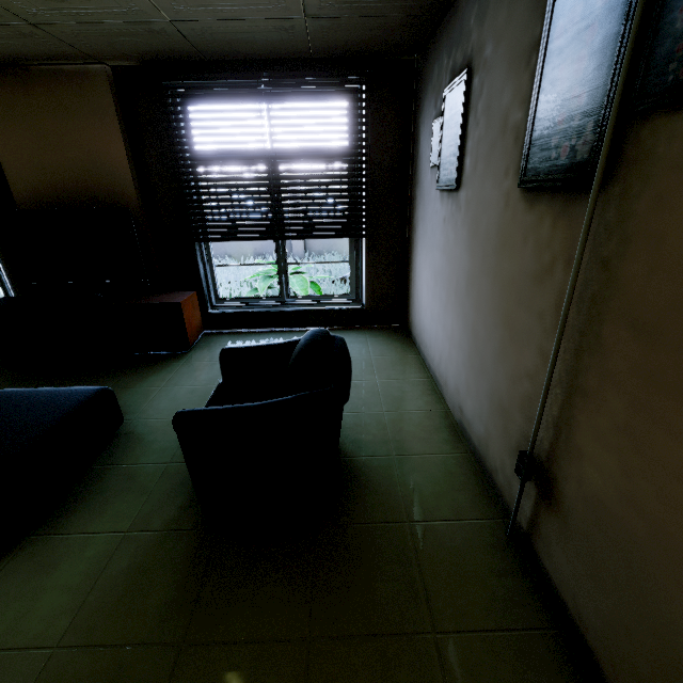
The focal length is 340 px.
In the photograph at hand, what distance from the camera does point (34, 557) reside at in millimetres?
1691

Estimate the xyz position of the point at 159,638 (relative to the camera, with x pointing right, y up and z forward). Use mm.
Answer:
(-728, -1190, 1367)

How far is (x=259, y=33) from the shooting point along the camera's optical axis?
2752mm

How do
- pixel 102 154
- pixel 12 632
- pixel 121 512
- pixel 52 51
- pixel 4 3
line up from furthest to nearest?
pixel 102 154
pixel 52 51
pixel 4 3
pixel 121 512
pixel 12 632

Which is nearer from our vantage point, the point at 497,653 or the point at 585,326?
the point at 585,326

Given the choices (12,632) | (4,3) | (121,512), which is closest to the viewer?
(12,632)

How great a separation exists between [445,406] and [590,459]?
1.58 metres

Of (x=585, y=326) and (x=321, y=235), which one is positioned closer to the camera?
(x=585, y=326)

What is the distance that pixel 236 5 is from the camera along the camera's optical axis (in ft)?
7.68

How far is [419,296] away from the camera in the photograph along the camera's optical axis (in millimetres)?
3623

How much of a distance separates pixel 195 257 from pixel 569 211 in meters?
3.81

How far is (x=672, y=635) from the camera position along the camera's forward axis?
922 mm

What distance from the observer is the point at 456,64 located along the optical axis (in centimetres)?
238

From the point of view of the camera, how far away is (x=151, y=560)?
1661 millimetres

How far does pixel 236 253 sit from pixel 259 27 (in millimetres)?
7981

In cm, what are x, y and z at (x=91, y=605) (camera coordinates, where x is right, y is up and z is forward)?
(-109, -115, 149)

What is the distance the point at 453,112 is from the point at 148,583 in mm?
3308

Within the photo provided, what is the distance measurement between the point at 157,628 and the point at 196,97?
13.7 ft

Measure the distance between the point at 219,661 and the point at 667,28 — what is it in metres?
2.44

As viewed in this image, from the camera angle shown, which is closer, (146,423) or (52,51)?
(146,423)

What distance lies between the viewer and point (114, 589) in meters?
1.54

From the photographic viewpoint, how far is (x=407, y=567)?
1.60 metres

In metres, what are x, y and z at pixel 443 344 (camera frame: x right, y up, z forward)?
(0.85, -0.02, 2.86)
